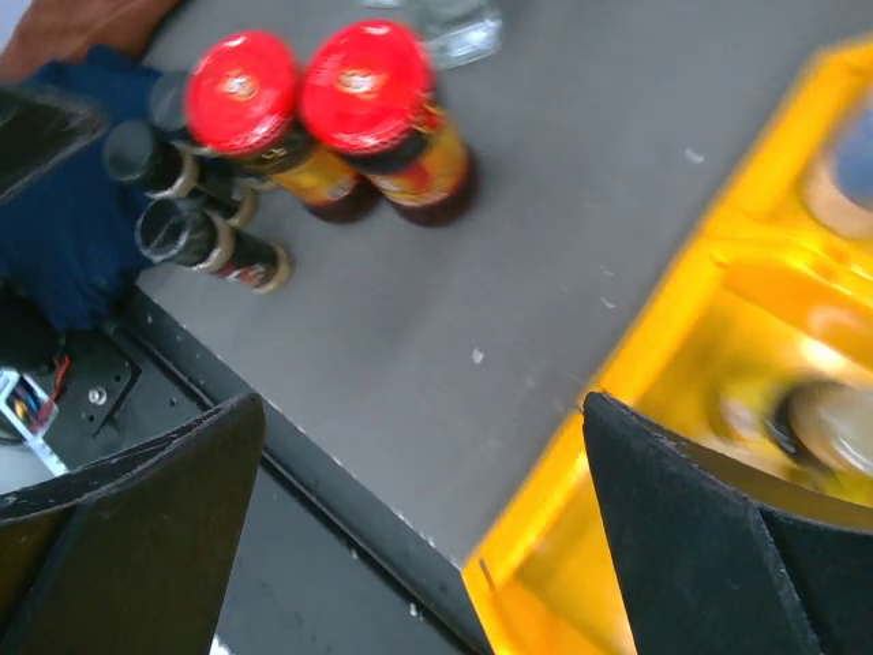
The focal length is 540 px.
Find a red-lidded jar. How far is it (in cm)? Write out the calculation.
Pixel: (368, 103)
Edges: (340, 152), (438, 106)
Size in pixels = √((438 − 340)² + (152 − 106)²) = 108 px
Physical size ≈ 5.3 cm
Depth = focal length × physical size ÷ size in pixels = 540 × 5.3 ÷ 108 = 26.5 cm
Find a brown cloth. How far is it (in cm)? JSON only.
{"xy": [56, 30], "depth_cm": 49.4}
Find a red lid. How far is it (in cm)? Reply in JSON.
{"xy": [240, 92], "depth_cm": 26.9}
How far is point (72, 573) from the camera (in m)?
0.069
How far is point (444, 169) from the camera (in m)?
0.304
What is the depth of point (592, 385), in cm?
33.5
